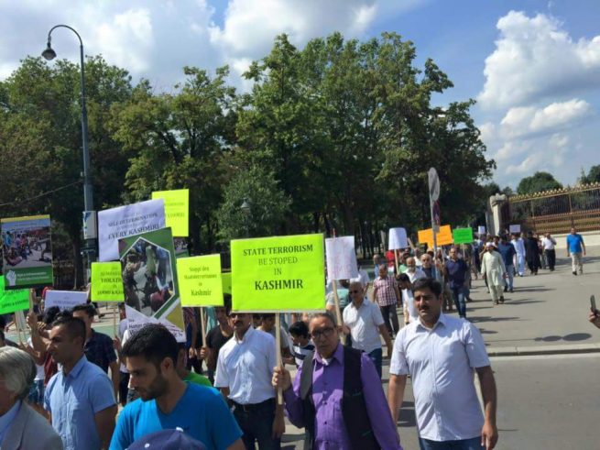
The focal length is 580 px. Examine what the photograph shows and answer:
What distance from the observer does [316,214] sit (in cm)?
5062

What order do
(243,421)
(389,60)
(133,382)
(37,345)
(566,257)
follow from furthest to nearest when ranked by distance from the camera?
(389,60)
(566,257)
(37,345)
(243,421)
(133,382)

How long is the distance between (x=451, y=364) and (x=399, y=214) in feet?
144

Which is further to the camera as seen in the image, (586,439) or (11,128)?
(11,128)

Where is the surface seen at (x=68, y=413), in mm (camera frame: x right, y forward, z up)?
(-1426, 3588, -1161)

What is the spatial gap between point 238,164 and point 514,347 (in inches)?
1248

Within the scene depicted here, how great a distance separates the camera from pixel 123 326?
24.8 ft

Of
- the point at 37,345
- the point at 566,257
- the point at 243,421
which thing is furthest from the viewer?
the point at 566,257

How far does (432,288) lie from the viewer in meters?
4.08

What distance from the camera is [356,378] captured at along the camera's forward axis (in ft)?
11.6

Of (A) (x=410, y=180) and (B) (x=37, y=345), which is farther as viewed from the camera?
(A) (x=410, y=180)

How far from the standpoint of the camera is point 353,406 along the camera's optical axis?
3480 mm

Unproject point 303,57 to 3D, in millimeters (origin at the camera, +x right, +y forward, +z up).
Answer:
(297, 47250, 13584)

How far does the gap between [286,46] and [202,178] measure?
10438 millimetres

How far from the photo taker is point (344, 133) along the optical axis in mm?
44969

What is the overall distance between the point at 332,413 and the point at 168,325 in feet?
7.85

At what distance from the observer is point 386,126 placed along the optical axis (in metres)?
39.2

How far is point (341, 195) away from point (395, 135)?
9.40m

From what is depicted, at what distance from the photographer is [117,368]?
225 inches

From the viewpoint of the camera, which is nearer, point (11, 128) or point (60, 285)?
point (11, 128)

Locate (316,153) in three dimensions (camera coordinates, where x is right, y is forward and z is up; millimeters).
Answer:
(1117, 39500, 4840)

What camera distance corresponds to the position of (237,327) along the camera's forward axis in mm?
5234

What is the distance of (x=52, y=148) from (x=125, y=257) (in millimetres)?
40088
